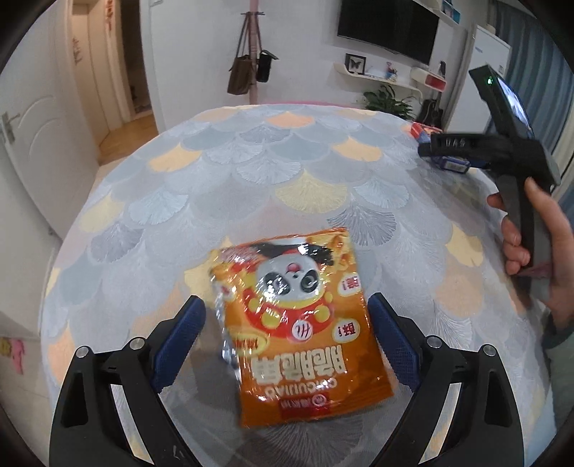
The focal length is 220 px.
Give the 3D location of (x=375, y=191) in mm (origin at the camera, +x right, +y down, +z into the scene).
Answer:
(79, -42, 185)

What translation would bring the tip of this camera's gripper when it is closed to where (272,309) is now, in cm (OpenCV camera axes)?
(-0.7, 0.0, -2.6)

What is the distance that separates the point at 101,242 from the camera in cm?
13.6

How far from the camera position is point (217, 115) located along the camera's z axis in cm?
25.9

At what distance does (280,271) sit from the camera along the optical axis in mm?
116

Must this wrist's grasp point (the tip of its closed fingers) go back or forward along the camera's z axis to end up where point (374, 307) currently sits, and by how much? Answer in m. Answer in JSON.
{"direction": "back", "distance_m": 0.030}

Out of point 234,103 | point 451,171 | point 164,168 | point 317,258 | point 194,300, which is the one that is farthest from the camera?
point 234,103

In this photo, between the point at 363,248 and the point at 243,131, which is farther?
the point at 243,131

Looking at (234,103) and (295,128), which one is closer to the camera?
(295,128)

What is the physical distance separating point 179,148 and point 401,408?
0.30 metres

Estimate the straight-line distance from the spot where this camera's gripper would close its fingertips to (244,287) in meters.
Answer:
0.03

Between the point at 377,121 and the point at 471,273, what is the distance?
0.25 metres

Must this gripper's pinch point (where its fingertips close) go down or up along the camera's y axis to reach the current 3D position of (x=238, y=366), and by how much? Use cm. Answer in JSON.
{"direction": "down", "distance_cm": 2.6}

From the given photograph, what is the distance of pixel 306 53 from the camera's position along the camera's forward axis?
119.6cm

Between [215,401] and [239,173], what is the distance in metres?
0.17

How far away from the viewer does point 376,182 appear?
192mm

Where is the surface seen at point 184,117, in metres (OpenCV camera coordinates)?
(-0.764, -0.894, 1.335)

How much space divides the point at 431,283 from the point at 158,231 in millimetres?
206

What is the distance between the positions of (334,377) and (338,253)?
0.07 metres

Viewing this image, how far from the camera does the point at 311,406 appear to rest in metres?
0.08

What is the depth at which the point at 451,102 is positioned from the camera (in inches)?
65.45

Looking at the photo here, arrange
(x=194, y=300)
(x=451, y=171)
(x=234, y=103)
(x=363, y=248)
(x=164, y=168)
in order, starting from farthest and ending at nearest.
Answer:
(x=234, y=103) → (x=451, y=171) → (x=164, y=168) → (x=363, y=248) → (x=194, y=300)

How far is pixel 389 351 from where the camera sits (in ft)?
0.27

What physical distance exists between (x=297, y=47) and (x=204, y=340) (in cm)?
175.9

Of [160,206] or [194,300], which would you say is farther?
[160,206]

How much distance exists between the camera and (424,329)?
113 mm

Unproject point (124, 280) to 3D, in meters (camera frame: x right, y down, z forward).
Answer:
(-0.113, 0.029, 0.121)
